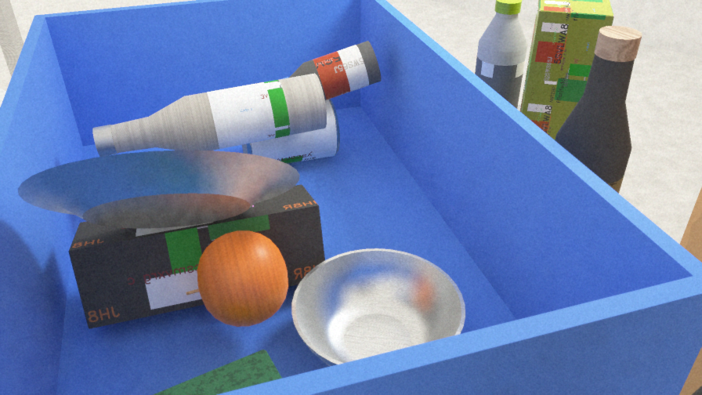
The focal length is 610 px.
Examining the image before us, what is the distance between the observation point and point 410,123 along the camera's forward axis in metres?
0.693

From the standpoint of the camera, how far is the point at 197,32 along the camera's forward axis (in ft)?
2.454

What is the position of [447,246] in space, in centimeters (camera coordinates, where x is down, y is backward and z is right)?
(4.9, -61.0, 9.7)

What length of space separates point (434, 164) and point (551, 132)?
150 mm

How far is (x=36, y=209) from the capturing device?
50.5 cm

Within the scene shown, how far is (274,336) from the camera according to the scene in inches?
20.19

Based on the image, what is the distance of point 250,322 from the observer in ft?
1.512

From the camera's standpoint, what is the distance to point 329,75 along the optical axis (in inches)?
26.80

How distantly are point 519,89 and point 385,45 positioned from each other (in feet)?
0.586

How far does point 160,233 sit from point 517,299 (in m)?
0.303

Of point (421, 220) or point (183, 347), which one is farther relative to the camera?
point (421, 220)

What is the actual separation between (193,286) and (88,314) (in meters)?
0.084

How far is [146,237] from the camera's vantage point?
0.487m

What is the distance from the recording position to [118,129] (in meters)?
0.602

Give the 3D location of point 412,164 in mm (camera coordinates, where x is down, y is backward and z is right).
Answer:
(-38, -709, 72)

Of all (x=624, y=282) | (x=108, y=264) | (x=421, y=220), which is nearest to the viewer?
(x=624, y=282)

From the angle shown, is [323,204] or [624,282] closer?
[624,282]

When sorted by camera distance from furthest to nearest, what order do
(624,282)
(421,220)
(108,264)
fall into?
(421,220) → (108,264) → (624,282)

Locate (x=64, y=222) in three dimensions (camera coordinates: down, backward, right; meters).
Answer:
(0.025, -0.599, -0.282)

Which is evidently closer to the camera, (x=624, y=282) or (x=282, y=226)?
(x=624, y=282)

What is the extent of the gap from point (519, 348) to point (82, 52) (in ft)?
2.081

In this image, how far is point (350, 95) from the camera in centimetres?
85.9

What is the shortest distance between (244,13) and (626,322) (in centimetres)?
59.6
